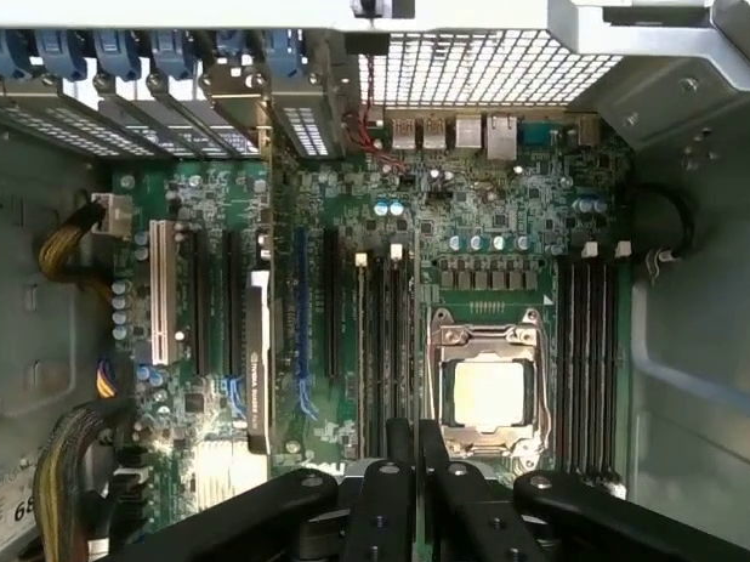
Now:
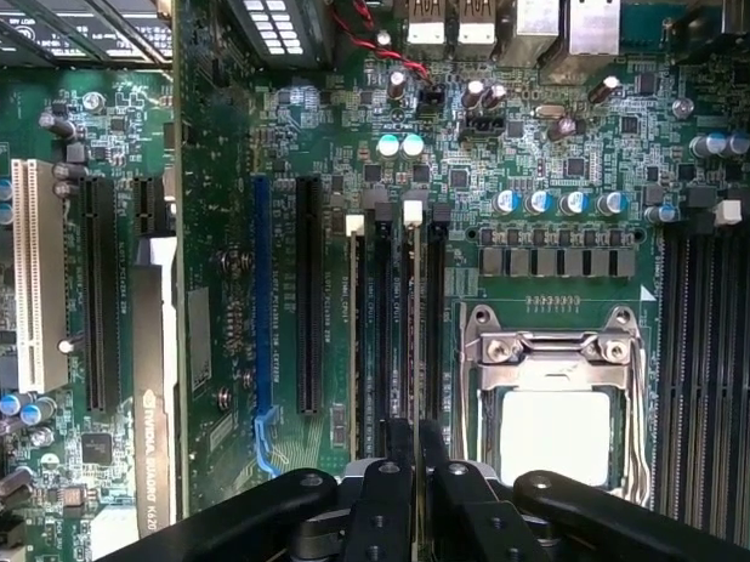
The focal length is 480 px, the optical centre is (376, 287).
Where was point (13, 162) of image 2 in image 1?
[151, 222]
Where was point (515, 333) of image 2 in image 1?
[462, 325]
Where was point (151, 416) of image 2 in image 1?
[255, 367]
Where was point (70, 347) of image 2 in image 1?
[182, 336]
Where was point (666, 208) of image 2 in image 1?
[556, 246]
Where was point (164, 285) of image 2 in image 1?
[262, 300]
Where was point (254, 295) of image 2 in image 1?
[298, 302]
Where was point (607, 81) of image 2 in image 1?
[516, 169]
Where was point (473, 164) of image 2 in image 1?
[435, 219]
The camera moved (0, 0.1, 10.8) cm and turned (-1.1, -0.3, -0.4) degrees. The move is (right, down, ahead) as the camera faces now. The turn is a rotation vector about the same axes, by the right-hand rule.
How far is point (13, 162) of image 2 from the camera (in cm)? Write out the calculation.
Match in image 1: (151, 222)
Lens distortion: small
With the camera's turn undone = (151, 222) rotated by (1.1, 0.3, 0.4) degrees = (154, 211)
Parallax in x = 154 - 13 = 141 px
Pixels from centre = 154 - 376 = -222 px
Depth = (focal length * move right - pixels from centre * move ahead) / parallax = (480 * 0 - (-222) * 10.8) / 141 = (0 - (-2397.6)) / 141 = 2397.6 / 141 = 17.0 cm
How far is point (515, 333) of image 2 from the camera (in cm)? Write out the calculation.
Match in image 1: (462, 325)
Lens distortion: small
With the camera's turn undone = (462, 325) rotated by (1.1, 0.3, 0.4) degrees = (464, 316)
Parallax in x = 464 - 515 = -51 px
Pixels from centre = 464 - 376 = 88 px
Depth = (focal length * move right - pixels from centre * move ahead) / parallax = (480 * 0 - 88 * 10.8) / (-51) = (0 - 950.4) / (-51) = -950.4 / (-51) = 18.6 cm
